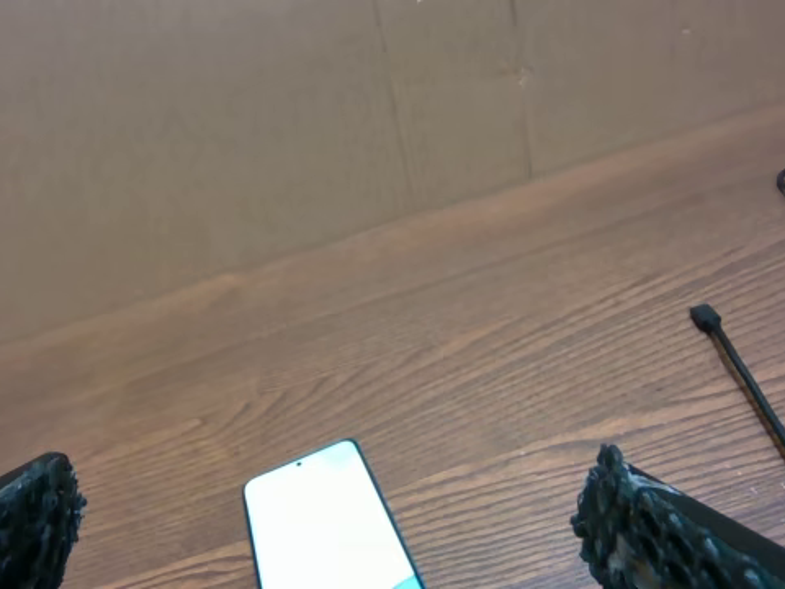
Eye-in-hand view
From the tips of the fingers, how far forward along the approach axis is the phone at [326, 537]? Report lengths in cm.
approx. 12.4 centimetres
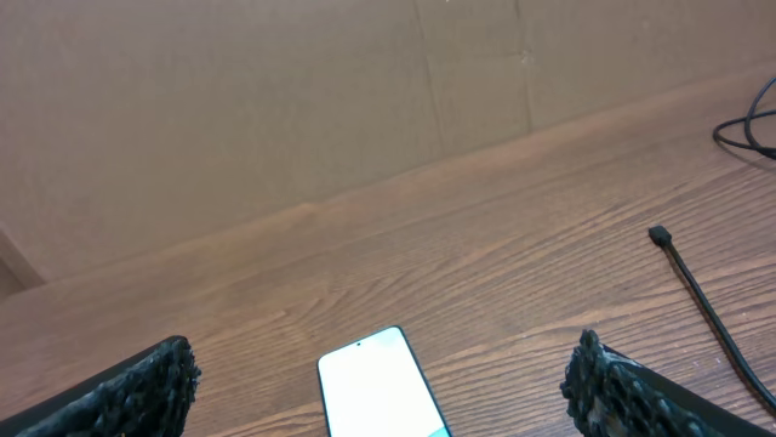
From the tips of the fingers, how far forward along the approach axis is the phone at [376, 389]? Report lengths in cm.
approx. 13.3 centimetres
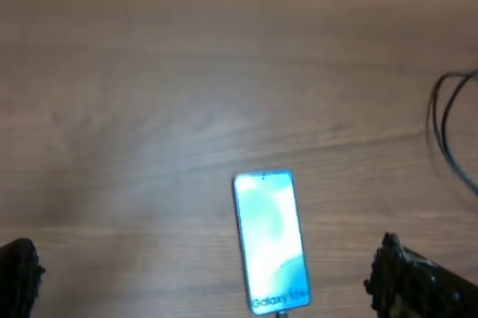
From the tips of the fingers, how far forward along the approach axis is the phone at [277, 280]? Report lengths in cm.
approx. 22.2 centimetres
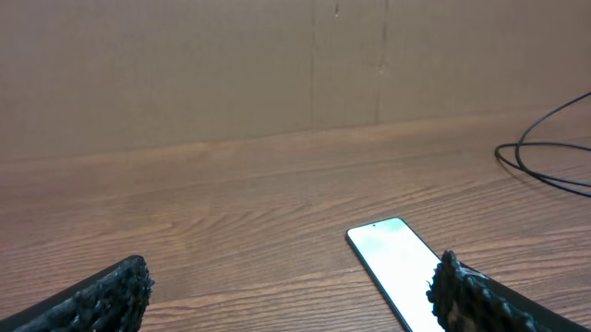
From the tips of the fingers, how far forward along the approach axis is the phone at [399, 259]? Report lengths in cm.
approx. 16.8 centimetres
